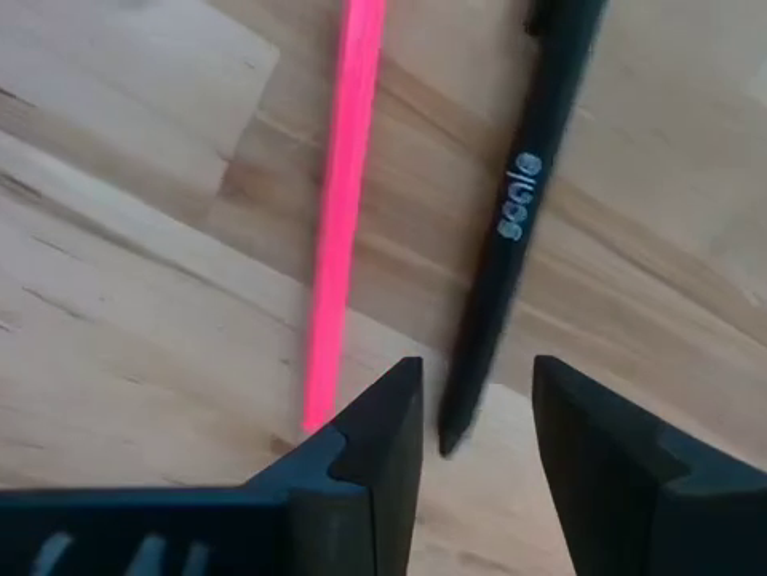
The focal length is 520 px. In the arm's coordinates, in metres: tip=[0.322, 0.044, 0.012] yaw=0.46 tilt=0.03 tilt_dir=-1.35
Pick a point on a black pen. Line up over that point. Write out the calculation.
Black pen: pixel (505, 240)
Going straight down, the gripper lands at: (479, 336)
Offset right in the picture ≈ 0.004 m
Offset up in the picture ≈ 0.025 m
Picture right, in the arm's axes = (cos(yaw), sin(yaw)) = (cos(0.46), sin(0.46)) = (0.896, 0.444)
Picture up, in the arm's axes = (-sin(yaw), cos(yaw)) = (-0.444, 0.896)
Move = offset right * picture right + offset up * picture up = 0.004 * (0.896, 0.444) + 0.025 * (-0.444, 0.896) = (-0.008, 0.024) m
Goal = tip + move = (0.322, 0.044) + (-0.008, 0.024) = (0.314, 0.068) m
Distance to move = sqrt((-0.008)^2 + 0.024^2) = 0.025 m
Lined up already (within 0.02 m)? 0.025 >= 0.02, so no
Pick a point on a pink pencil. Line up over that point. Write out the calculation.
Pink pencil: pixel (341, 208)
Going straight down, the gripper lands at: (479, 336)
Offset right in the picture ≈ -0.031 m
Offset up in the picture ≈ 0.031 m
Picture right, in the arm's axes = (cos(yaw), sin(yaw)) = (cos(0.46), sin(0.46)) = (0.896, 0.444)
Picture up, in the arm's axes = (-sin(yaw), cos(yaw)) = (-0.444, 0.896)
Move = offset right * picture right + offset up * picture up = -0.031 * (0.896, 0.444) + 0.031 * (-0.444, 0.896) = (-0.042, 0.014) m
Goal = tip + move = (0.322, 0.044) + (-0.042, 0.014) = (0.280, 0.058) m
Distance to move = sqrt((-0.042)^2 + 0.014^2) = 0.044 m
Lined up already (within 0.02 m)? 0.044 >= 0.02, so no
